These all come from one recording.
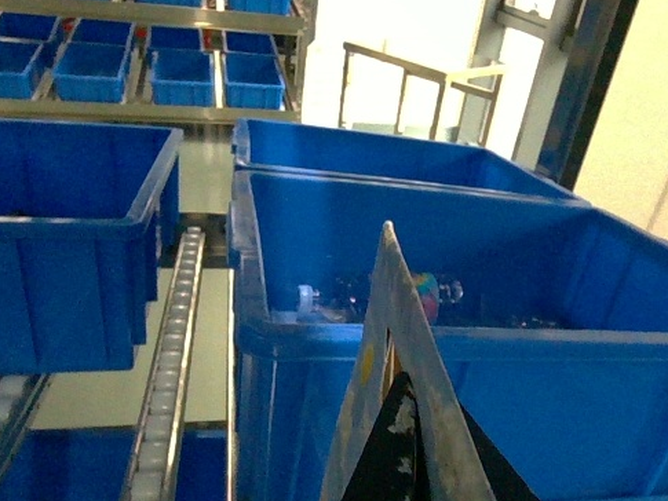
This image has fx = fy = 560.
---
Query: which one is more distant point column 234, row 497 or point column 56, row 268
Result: Point column 56, row 268
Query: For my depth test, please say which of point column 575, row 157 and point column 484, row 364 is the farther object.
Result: Point column 575, row 157
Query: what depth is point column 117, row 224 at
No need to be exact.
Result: 52 centimetres
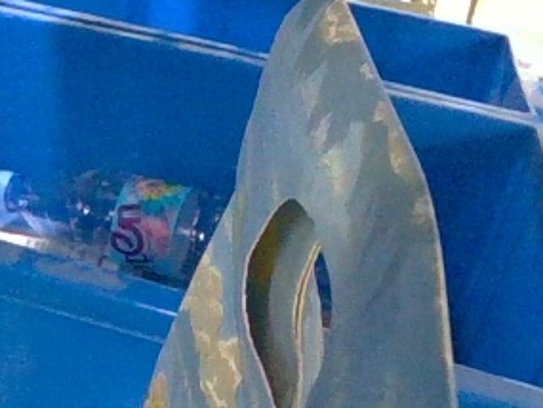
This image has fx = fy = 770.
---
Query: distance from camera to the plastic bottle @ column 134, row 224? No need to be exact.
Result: 53 centimetres
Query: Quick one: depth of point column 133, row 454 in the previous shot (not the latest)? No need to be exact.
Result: 49 centimetres
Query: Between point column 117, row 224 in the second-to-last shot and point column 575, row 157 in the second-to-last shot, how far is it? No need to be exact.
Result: 65 centimetres
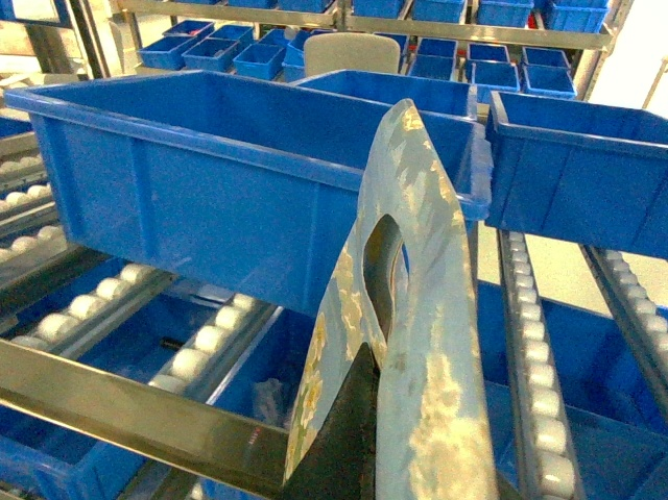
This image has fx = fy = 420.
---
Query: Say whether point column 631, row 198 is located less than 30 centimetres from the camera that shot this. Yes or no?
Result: No
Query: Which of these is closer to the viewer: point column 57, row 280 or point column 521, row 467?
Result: Point column 521, row 467
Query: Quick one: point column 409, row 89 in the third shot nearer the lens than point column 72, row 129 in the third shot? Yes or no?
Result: No
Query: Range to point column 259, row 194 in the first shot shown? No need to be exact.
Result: 62 centimetres
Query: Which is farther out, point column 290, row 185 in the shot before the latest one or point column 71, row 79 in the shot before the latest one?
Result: Point column 71, row 79 in the shot before the latest one
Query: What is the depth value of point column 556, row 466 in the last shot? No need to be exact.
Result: 32 centimetres
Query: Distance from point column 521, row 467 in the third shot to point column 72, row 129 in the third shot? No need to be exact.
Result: 51 centimetres
